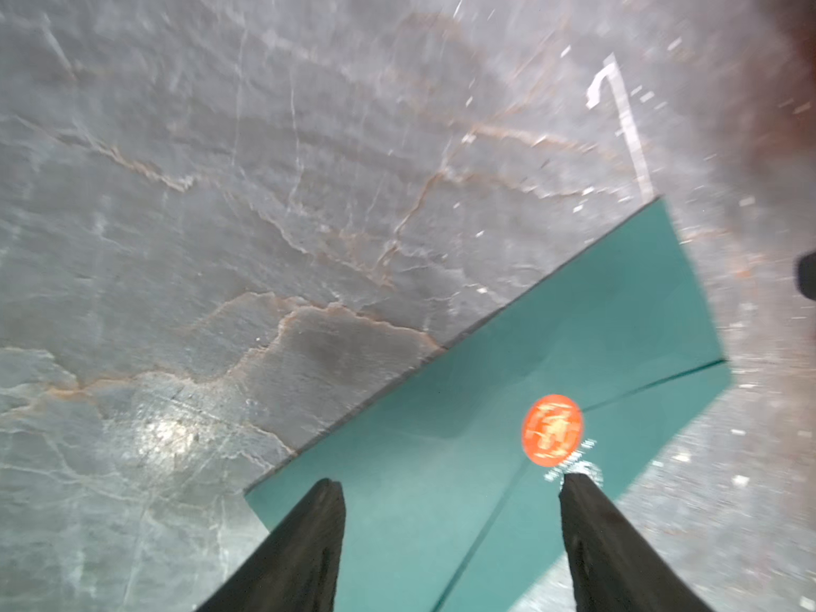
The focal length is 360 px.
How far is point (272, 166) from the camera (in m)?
0.124
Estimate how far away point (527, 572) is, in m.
0.160
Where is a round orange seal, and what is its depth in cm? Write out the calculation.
Location: (554, 424)
Edges: (527, 455), (576, 404)
Size in pixels = √((576 - 527)² + (455 - 404)²) = 71 px
True size ≈ 3.2 cm
Distance from the camera = focal length × true size / size in pixels = 360 × 3.2 / 71 = 16.2 cm
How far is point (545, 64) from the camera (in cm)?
16.1
